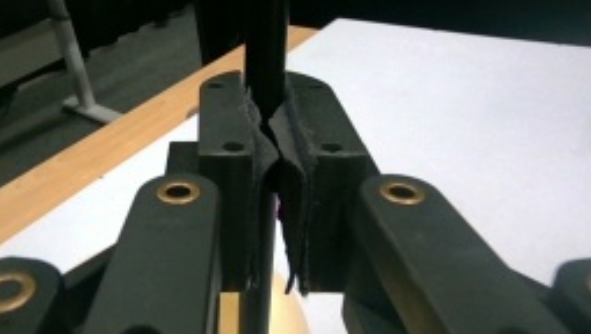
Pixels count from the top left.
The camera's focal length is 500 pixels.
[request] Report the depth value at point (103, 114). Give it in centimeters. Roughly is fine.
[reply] That's 177 cm.
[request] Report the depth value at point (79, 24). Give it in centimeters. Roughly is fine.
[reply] That's 218 cm.
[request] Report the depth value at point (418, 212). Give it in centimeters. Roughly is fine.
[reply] That's 7 cm.
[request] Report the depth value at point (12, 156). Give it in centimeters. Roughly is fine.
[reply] That's 162 cm.
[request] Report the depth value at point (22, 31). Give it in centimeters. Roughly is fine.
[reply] That's 161 cm.
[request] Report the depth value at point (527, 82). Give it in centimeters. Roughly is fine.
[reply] That's 50 cm.
